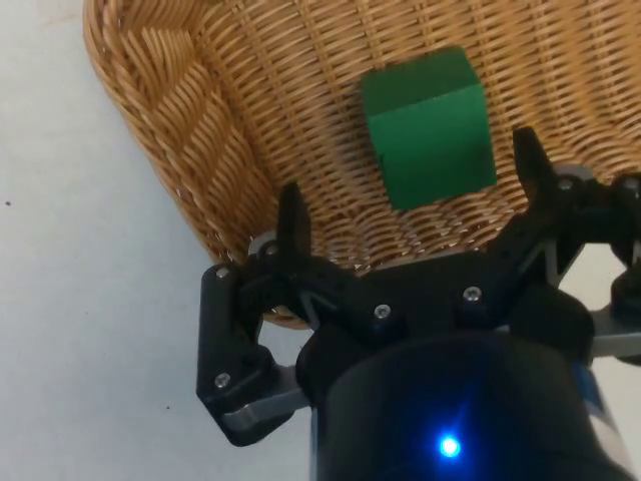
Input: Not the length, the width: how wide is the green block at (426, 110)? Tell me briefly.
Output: 4.9 centimeters, roughly.
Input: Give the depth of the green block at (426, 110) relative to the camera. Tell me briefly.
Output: Around 25.5 centimeters.
